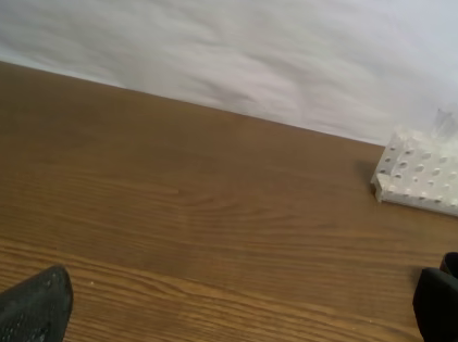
how far is the rack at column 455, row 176 away from the gripper tips
a) 17 in
b) 29 in
-> a)
